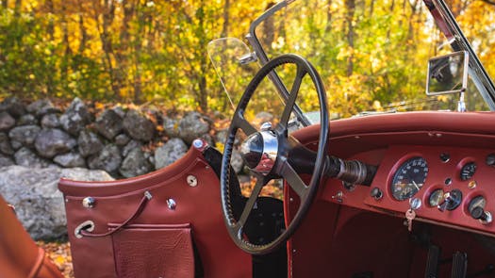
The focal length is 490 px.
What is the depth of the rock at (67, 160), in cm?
584.8
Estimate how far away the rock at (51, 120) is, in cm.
590.6
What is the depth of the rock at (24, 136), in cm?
583.2
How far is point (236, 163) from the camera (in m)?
5.824
